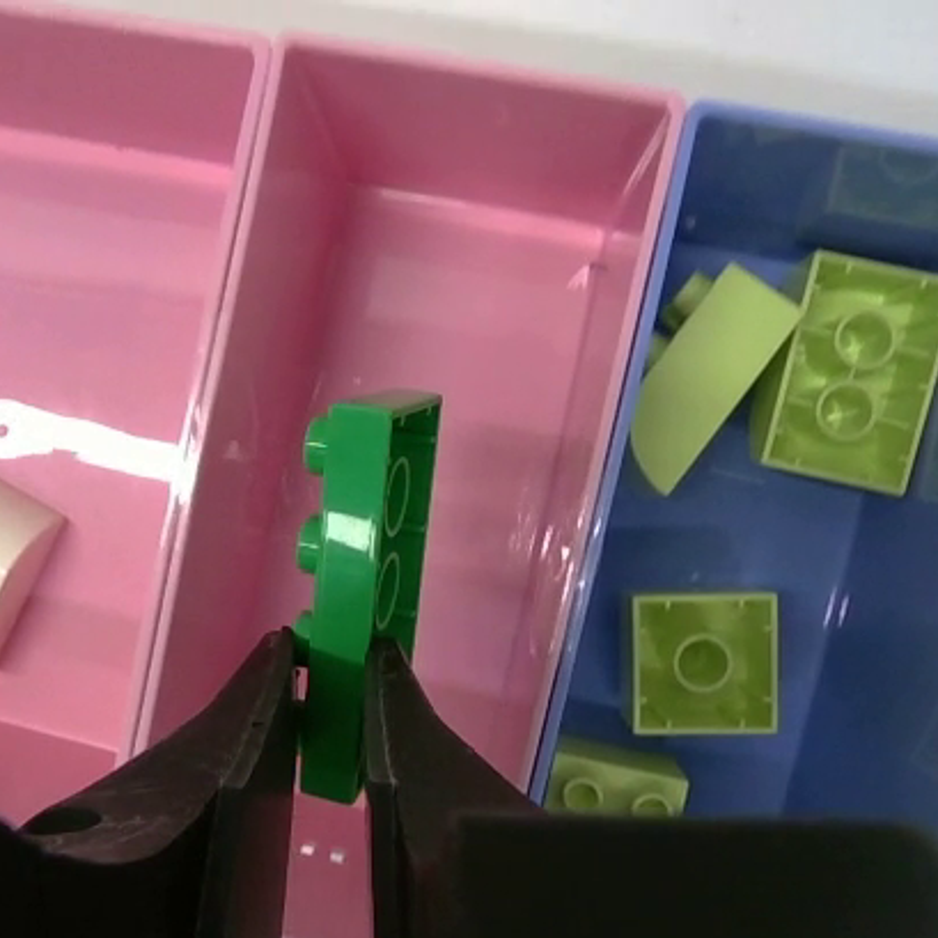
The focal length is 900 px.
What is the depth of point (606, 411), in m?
0.16
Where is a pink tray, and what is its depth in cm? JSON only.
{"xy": [450, 223], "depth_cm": 22.5}
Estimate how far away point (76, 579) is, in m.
0.24
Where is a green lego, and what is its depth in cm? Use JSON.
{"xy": [374, 448], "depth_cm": 13.0}
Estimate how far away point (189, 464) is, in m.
0.17
